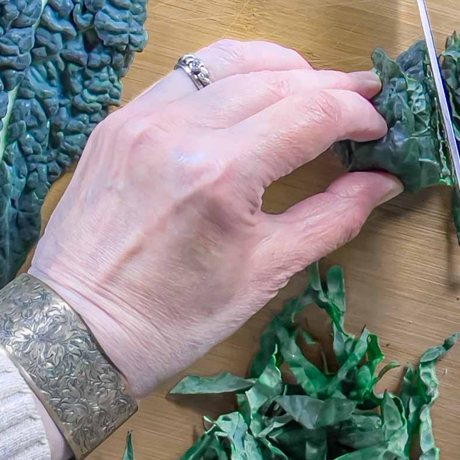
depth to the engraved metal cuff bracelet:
40.6 cm.
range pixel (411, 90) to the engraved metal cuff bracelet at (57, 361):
18.8 cm.
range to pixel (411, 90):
45.3 cm.
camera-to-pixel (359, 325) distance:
49.4 cm.
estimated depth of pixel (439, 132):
46.0 cm.
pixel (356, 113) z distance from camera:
43.3 cm.
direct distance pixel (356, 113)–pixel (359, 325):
10.8 cm.
